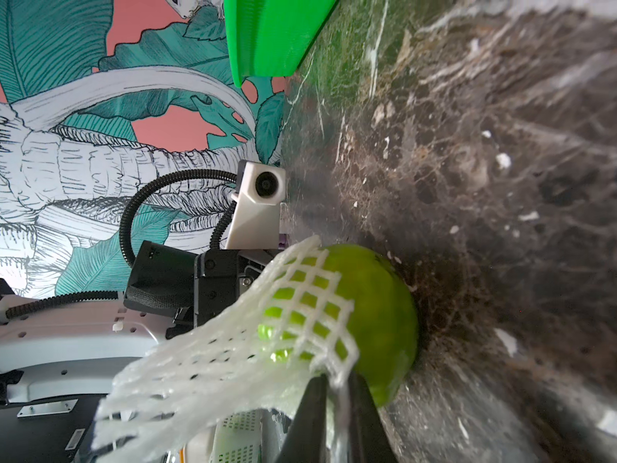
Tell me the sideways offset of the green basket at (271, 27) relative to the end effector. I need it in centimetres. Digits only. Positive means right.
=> -6.6
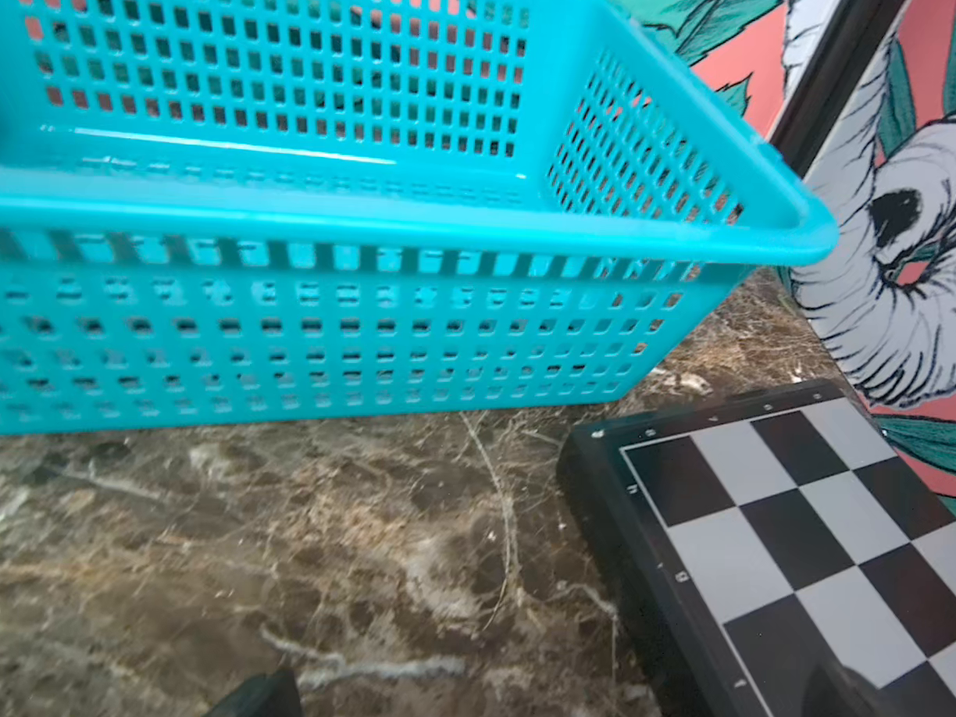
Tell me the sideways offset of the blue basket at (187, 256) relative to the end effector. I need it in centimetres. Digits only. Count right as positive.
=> -8.6
